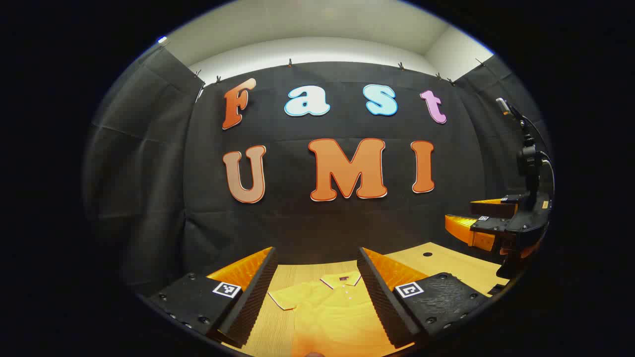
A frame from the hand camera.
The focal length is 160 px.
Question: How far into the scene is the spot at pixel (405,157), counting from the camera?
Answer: 78.2 cm

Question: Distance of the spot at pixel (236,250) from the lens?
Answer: 76.4 cm

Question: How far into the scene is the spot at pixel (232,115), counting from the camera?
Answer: 78.3 cm

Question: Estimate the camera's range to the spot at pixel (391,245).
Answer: 78.2 cm

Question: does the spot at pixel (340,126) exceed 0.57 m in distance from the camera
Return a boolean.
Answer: true

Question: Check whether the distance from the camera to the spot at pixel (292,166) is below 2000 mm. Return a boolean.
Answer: true

